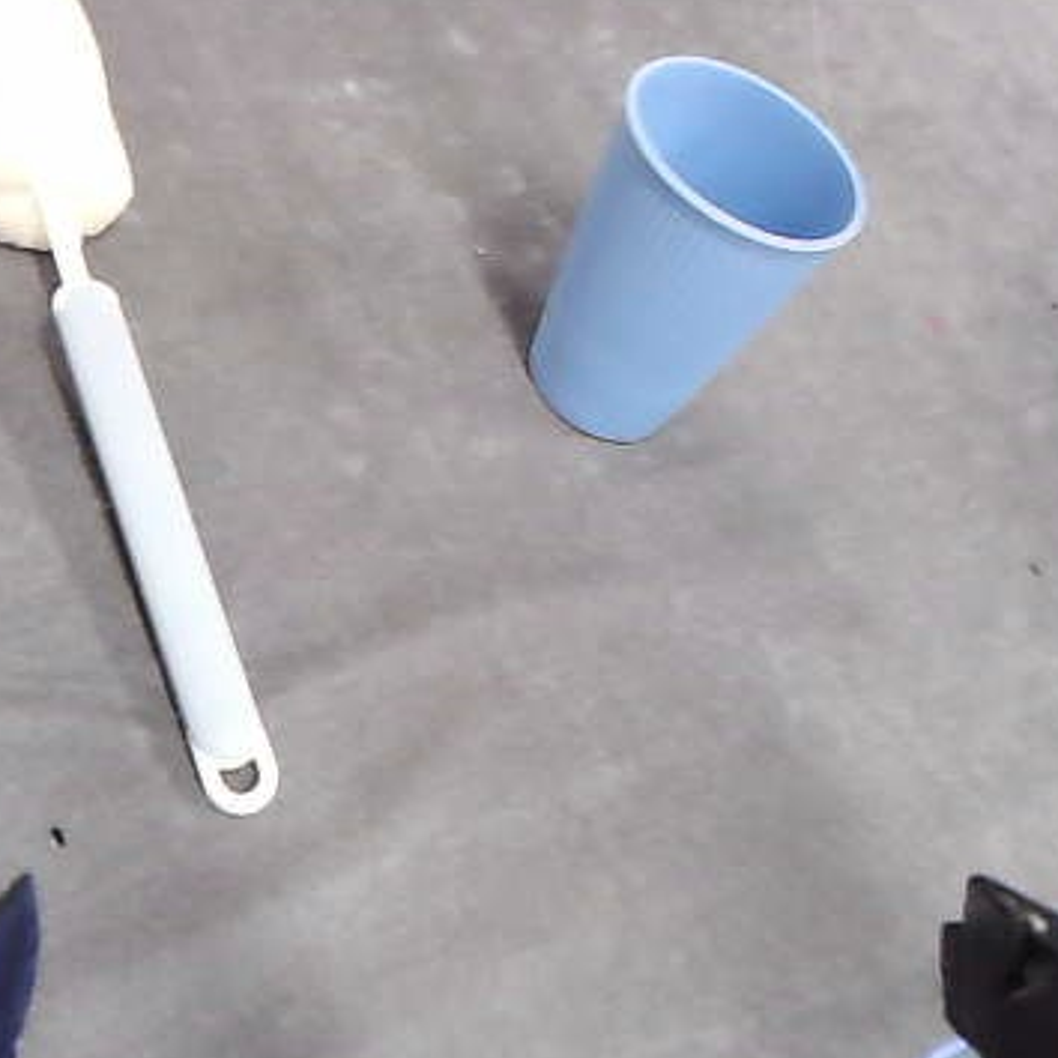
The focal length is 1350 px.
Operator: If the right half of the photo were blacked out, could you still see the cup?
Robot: no
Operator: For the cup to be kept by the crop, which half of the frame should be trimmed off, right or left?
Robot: left
